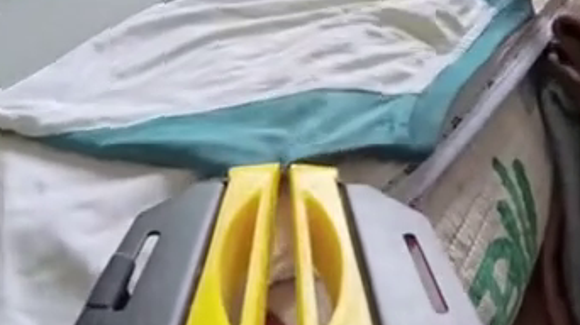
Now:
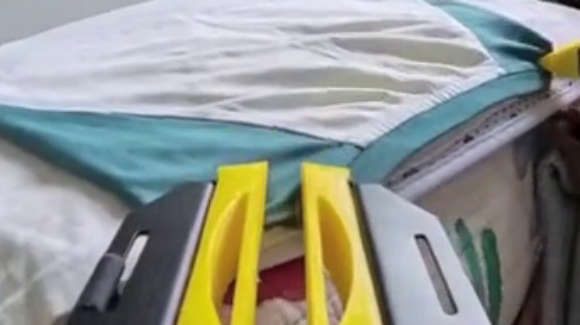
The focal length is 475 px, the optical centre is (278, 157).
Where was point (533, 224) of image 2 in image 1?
[546, 150]
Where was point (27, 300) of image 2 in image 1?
hidden
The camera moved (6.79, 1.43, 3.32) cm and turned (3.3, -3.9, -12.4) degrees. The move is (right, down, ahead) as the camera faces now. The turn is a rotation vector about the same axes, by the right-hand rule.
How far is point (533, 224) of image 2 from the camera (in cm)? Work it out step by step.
Same point in image 1: (546, 150)
Lens distortion: too large to triangulate
Estimated depth ≈ 37.7 cm
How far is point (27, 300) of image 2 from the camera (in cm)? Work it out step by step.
Same point in image 1: hidden, so can't triangulate
Estimated depth ≈ 17.4 cm
